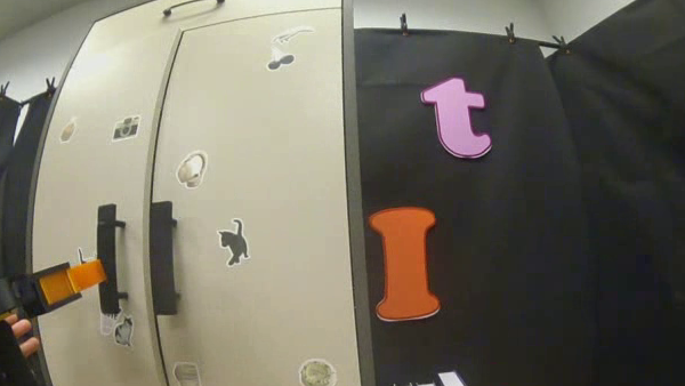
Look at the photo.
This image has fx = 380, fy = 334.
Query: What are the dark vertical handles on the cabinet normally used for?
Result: They are used to pull the cabinet doors open and push them closed.
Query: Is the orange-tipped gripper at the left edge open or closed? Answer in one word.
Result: Closed
Query: what is distance of the surface at (599, 281) to the camera
Report lengths in cm. Just the number.
Result: 79.9
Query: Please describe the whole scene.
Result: A pale cabinet with dark vertical handles is decorated with stickers, including a camera, a shell and a black cat. To its right, a pink letter t and an orange letter I are on a black sheet held up by clips. An orange-tipped tool and some fingertips show at the left edge.
Query: How far does the camera sit from the cabinet near (322, 6)? Report lengths in cm. Just the number.
Result: 50.5
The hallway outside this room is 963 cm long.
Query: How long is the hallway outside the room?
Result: The hallway is 963 cm long.
